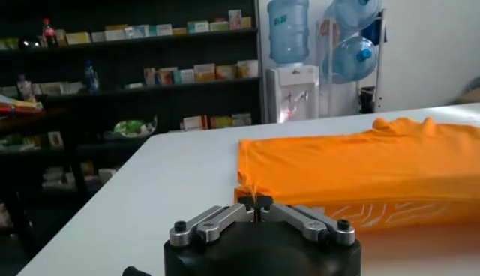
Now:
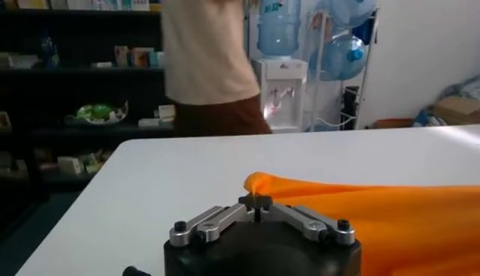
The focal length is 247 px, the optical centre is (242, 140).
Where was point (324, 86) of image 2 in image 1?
[339, 89]
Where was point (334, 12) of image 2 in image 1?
[341, 17]
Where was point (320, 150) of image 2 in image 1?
[316, 131]
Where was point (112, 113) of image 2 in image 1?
[143, 127]
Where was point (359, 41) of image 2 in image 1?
[369, 42]
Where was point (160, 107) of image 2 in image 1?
[184, 119]
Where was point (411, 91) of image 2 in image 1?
[432, 86]
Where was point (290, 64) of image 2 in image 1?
[302, 70]
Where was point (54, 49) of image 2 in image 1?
[95, 75]
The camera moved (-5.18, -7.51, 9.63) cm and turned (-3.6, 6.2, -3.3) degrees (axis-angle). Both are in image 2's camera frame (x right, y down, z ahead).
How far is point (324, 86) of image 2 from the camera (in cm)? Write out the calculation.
Same point in image 1: (339, 89)
Lens distortion: small
Without the rotation = (339, 89) rotated by (3.6, -6.2, 3.3) degrees = (314, 80)
Parallax in x = 314 - 324 = -10 px
Pixels from centre = 314 - 242 = 72 px
Depth = (focal length · move right - pixels from centre · move ahead) / parallax = (247 · (-5.18) - 72 · 9.63) / (-10) = (-1279.46 - 693.36) / (-10) = -1972.82 / (-10) = 197.3 cm
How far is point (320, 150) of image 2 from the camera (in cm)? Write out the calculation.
Same point in image 1: (316, 131)
Lens distortion: small
Without the rotation = (316, 131) rotated by (3.6, -6.2, 3.3) degrees = (289, 119)
Parallax in x = 289 - 320 = -31 px
Pixels from centre = 289 - 242 = 47 px
Depth = (focal length · move right - pixels from centre · move ahead) / parallax = (247 · (-5.18) - 47 · 9.63) / (-31) = (-1279.46 - 452.61) / (-31) = -1732.07 / (-31) = 55.9 cm
